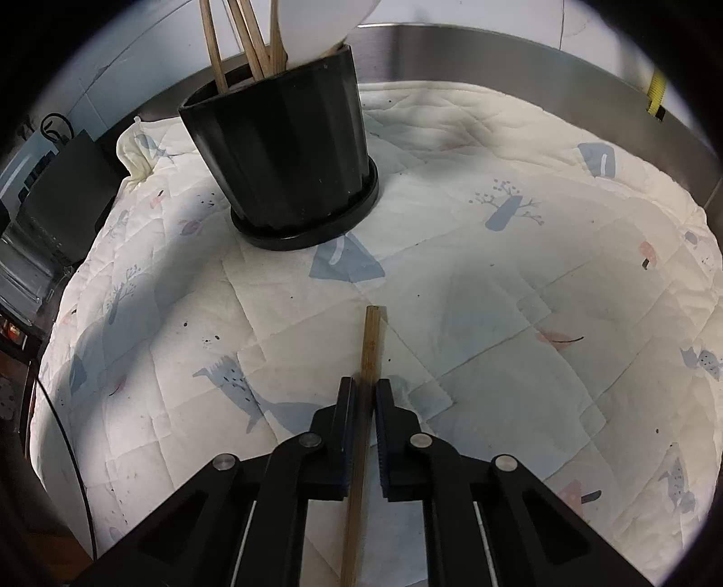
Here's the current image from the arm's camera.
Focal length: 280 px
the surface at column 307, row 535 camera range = 9.8 cm
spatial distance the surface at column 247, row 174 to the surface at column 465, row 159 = 16.9 cm
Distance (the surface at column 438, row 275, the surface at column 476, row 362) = 5.3 cm
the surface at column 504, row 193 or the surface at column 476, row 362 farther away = the surface at column 504, row 193
